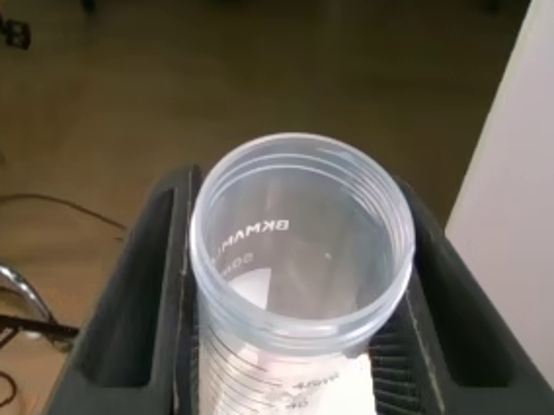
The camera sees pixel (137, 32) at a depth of 253 cm.
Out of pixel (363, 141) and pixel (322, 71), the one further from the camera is pixel (322, 71).
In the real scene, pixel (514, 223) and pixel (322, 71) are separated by 148 cm, point to point.
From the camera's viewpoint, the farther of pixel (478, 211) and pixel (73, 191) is pixel (73, 191).
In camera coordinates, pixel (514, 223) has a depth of 104 cm.
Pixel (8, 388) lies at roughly 118 cm from the camera.
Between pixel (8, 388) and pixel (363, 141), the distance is 131 cm.
